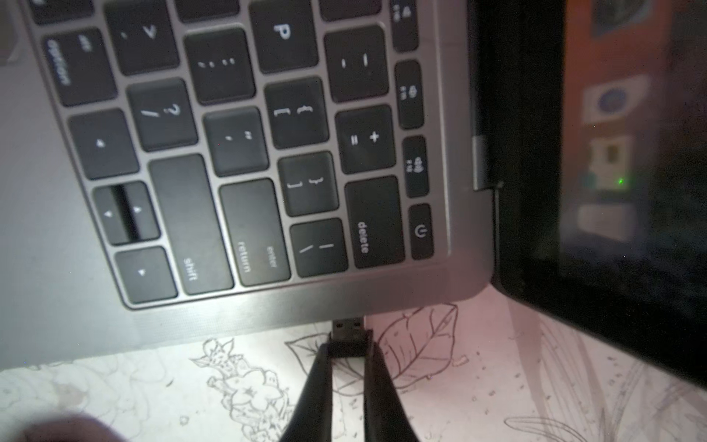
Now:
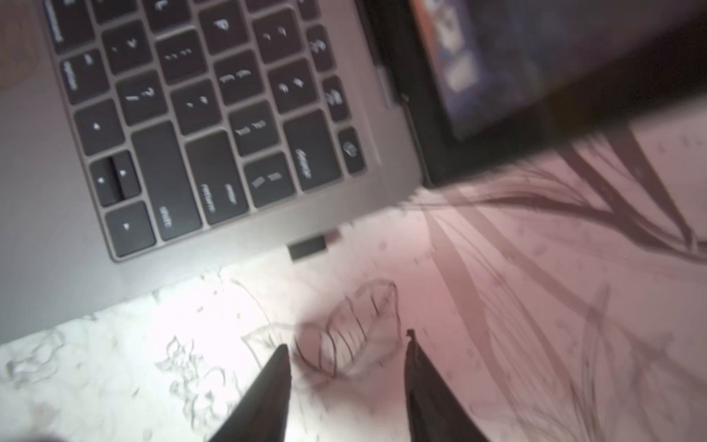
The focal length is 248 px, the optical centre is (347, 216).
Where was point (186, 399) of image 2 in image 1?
[225, 393]
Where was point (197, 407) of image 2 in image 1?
[236, 401]
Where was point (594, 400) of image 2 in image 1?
[619, 423]
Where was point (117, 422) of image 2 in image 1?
[151, 407]
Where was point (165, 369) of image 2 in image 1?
[202, 365]
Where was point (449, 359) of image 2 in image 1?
[496, 380]
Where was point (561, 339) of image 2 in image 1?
[608, 371]
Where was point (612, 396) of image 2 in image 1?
[636, 422]
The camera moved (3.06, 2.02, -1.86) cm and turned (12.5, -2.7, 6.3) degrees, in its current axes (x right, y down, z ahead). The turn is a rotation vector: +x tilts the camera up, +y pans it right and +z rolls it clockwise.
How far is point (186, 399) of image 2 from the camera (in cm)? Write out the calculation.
Match in image 1: (225, 393)
Lens distortion: small, but non-square pixels can throw off triangulation
Estimated depth ≈ 10.3 cm
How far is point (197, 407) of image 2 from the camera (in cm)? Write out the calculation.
Match in image 1: (236, 401)
Lens distortion: small, but non-square pixels can throw off triangulation
Estimated depth ≈ 10.3 cm
